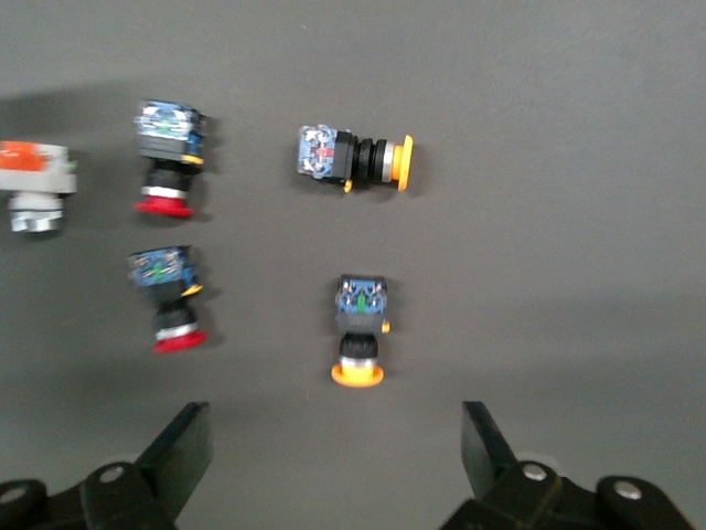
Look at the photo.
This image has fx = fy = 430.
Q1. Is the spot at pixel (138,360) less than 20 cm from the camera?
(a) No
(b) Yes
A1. (a)

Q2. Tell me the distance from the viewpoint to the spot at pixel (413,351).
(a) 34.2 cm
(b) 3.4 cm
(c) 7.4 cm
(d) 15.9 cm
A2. (a)

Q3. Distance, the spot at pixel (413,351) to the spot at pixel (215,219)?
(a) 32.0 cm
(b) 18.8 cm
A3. (b)

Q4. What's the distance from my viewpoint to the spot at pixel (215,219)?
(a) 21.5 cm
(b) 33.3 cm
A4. (b)

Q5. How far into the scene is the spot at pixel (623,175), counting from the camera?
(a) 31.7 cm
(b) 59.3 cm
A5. (a)

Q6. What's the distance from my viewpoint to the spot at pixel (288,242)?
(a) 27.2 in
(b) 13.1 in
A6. (b)

